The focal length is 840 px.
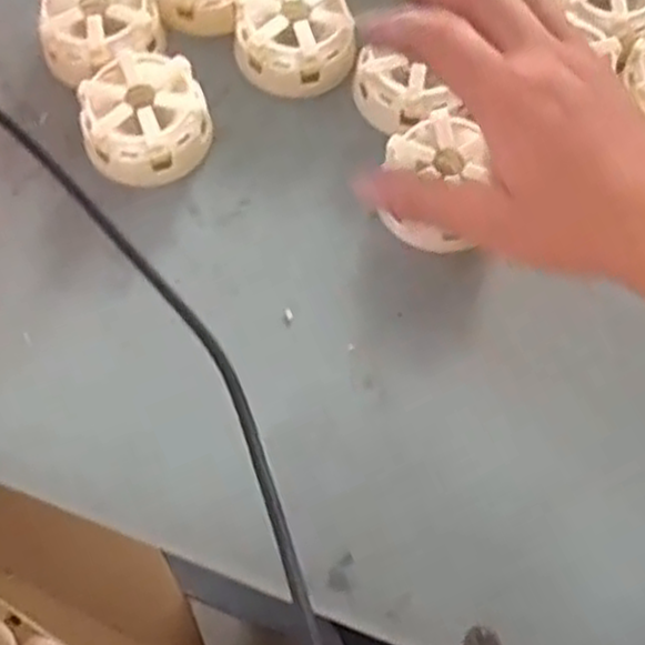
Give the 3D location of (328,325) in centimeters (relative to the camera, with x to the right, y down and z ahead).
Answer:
(0.3, 0.2, 41.0)

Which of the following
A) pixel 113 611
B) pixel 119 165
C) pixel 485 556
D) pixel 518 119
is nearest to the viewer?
pixel 518 119

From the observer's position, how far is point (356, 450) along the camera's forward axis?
0.395m

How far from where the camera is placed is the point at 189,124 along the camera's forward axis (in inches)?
17.19

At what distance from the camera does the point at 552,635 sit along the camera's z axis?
369 millimetres

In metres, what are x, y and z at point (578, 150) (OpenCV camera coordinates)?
(0.098, -0.065, 0.320)

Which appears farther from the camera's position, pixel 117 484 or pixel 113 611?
pixel 113 611

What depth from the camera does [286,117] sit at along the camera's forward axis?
0.462m

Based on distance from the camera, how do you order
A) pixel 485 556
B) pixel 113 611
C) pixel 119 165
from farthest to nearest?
1. pixel 113 611
2. pixel 119 165
3. pixel 485 556

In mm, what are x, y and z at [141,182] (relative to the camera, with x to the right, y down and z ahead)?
(-94, -73, 439)

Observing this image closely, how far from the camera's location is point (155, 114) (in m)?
0.429

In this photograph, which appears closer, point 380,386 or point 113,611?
point 380,386

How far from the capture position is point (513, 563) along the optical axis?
37.9 cm

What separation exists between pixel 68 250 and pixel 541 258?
0.234m

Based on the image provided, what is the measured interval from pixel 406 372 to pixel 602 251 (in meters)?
0.115

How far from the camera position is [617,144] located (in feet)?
1.052

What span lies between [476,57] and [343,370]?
0.154m

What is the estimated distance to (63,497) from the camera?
1.243ft

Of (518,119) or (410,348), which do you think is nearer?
(518,119)

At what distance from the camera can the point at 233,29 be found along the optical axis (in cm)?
47.6

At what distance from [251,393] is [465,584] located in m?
0.132

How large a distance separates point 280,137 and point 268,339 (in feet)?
0.390

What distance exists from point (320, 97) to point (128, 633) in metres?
0.506
